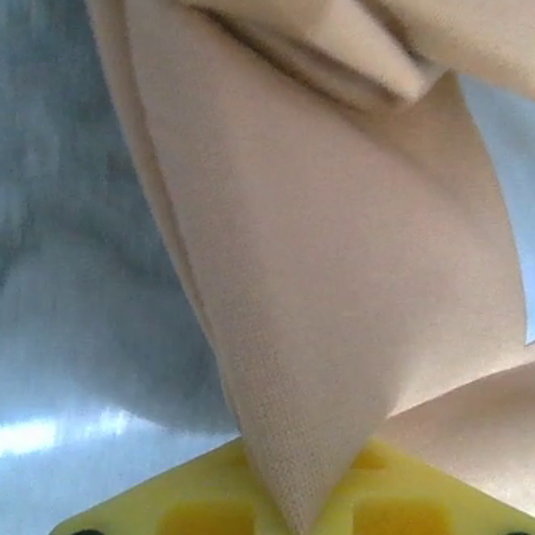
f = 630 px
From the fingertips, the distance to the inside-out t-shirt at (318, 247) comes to 34 millimeters.
